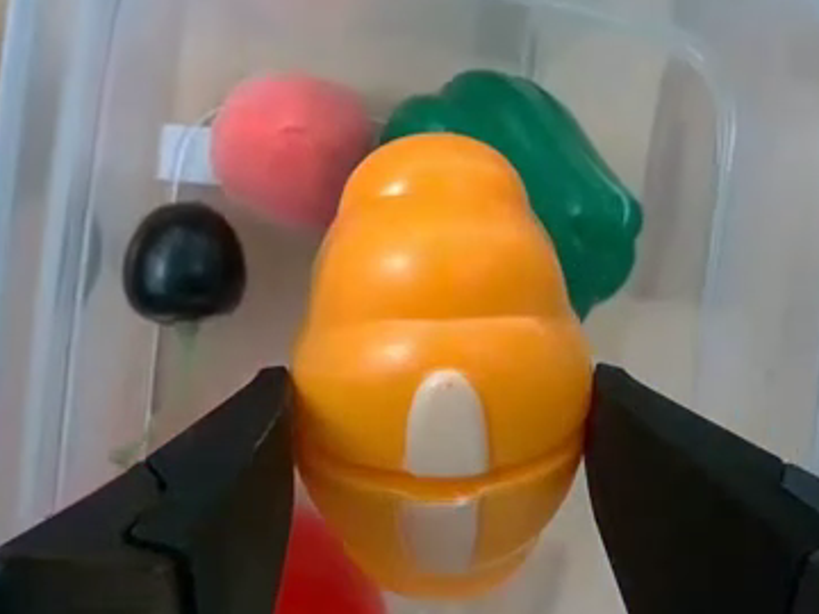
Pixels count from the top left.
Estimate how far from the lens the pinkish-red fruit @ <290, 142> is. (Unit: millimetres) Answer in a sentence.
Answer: Seen from the camera, the pinkish-red fruit @ <290, 142> lies at a depth of 141 millimetres.
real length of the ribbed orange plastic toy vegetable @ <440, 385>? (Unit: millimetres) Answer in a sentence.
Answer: The longest side of the ribbed orange plastic toy vegetable @ <440, 385> is approximately 64 millimetres.
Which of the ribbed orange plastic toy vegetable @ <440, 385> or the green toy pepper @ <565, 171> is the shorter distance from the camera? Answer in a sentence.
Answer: Between the ribbed orange plastic toy vegetable @ <440, 385> and the green toy pepper @ <565, 171>, the one that comes first in depth is the ribbed orange plastic toy vegetable.
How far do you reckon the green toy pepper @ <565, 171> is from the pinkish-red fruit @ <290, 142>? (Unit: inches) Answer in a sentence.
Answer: The estimated distance from the pinkish-red fruit @ <290, 142> to the green toy pepper @ <565, 171> is 2.0 inches.
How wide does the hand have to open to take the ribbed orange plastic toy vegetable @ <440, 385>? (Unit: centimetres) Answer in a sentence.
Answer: The width across the ribbed orange plastic toy vegetable @ <440, 385> works out to 3.9 centimetres.
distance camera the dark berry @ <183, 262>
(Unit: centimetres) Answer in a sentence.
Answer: The estimated depth of the dark berry @ <183, 262> from the camera is 14.4 centimetres.
